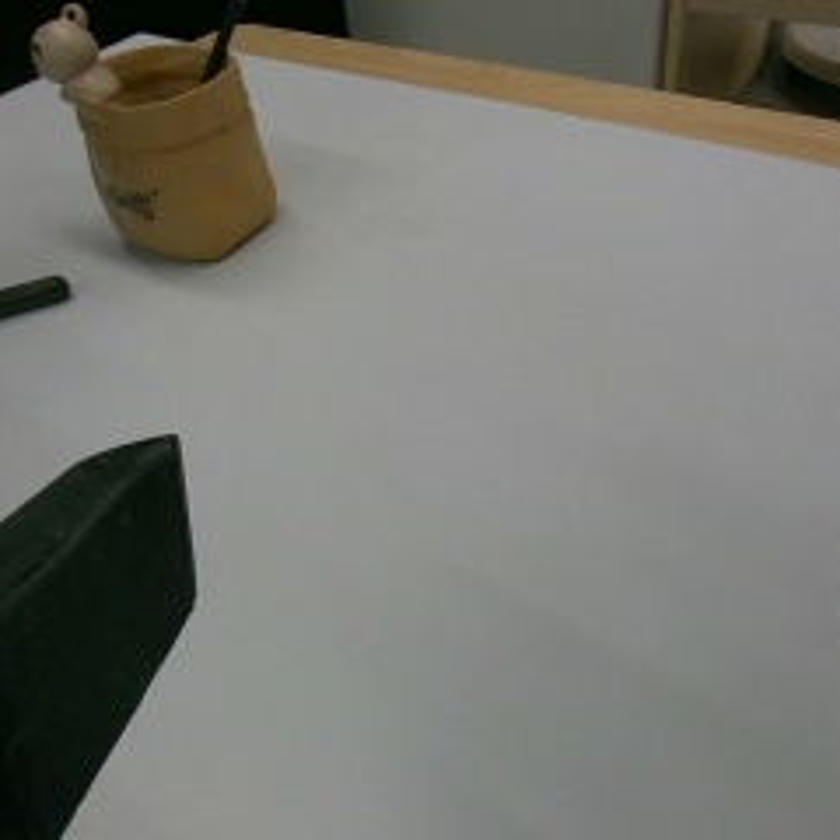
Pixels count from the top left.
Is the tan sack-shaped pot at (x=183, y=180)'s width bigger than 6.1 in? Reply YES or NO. NO
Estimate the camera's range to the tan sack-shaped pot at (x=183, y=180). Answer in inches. approximately 13.1 in
